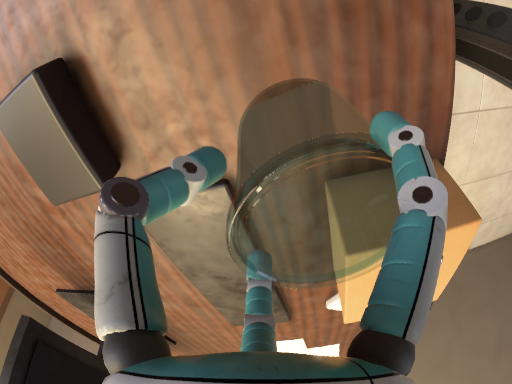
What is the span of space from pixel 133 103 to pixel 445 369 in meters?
2.527

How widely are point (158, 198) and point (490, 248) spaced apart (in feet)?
10.465

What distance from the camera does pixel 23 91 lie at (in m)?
0.194

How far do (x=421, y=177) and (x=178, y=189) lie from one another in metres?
0.075

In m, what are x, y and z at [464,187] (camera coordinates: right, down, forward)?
(1.557, -0.034, 1.492)

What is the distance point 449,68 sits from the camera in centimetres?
23.1

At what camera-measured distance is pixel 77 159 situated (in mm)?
258

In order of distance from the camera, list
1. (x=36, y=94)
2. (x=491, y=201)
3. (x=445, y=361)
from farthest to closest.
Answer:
(x=491, y=201) > (x=445, y=361) > (x=36, y=94)

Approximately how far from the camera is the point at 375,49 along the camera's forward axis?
0.231 metres

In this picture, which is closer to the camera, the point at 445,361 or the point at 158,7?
the point at 158,7

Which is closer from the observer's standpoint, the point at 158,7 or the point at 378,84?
the point at 158,7

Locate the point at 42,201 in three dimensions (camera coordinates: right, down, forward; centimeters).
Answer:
(-42.3, 1.9, 39.0)

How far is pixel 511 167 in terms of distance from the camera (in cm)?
134.4

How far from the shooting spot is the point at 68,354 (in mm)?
491

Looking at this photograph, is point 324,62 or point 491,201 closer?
point 324,62

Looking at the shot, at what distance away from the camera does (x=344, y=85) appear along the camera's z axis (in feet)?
0.860

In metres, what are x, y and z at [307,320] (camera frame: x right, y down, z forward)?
(0.151, 0.377, 0.685)

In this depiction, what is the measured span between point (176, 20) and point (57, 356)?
0.791 metres

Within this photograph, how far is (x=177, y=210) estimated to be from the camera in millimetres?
368

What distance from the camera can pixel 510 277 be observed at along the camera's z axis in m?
1.589

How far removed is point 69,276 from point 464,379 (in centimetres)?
263.1

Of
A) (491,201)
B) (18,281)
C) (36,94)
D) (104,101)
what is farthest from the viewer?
(491,201)

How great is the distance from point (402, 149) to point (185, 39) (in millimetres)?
246
